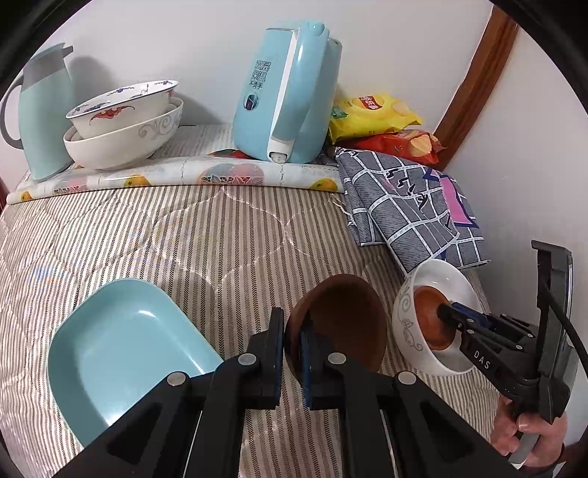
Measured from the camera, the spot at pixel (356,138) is 36 cm away.
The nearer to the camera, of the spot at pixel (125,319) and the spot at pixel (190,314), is the spot at pixel (125,319).
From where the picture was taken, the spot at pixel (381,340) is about 12 cm away.
